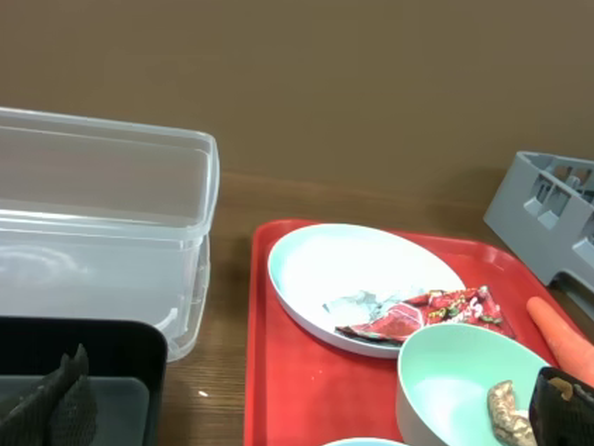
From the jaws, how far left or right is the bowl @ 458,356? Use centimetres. Right by 10.7 cm.
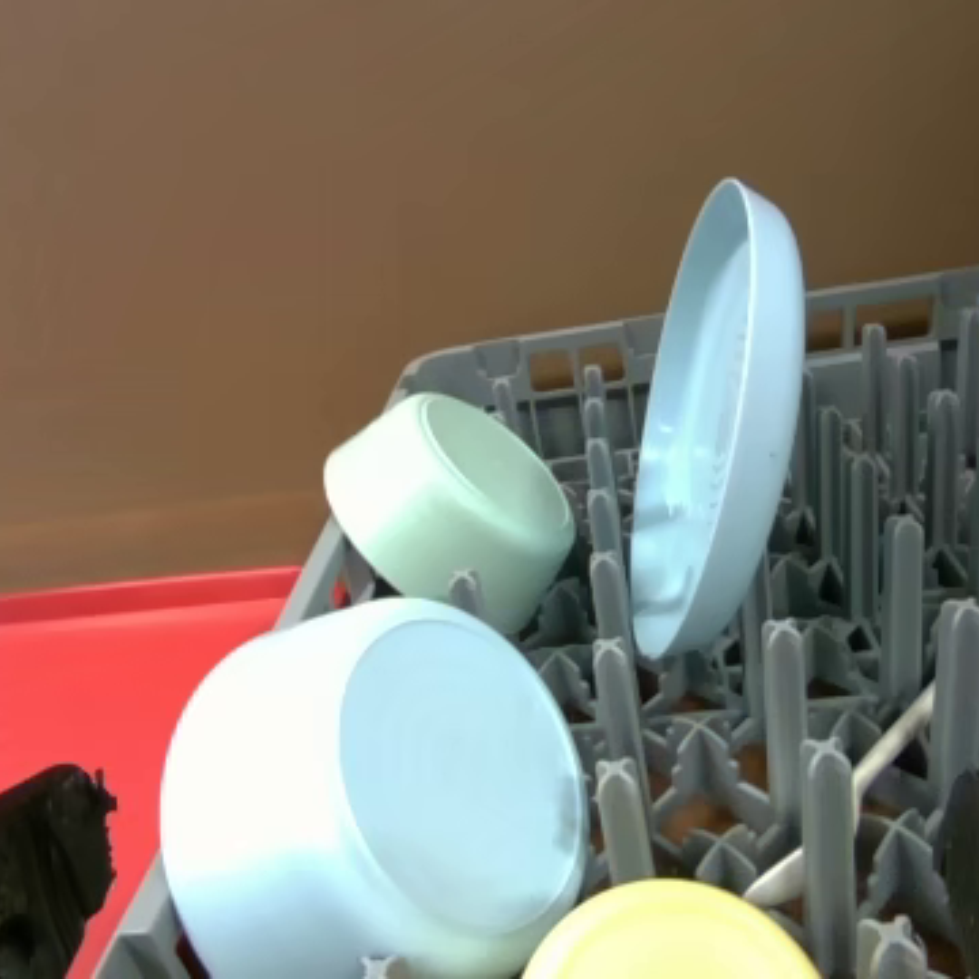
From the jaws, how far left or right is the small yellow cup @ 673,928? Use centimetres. Right by 2.9 cm.
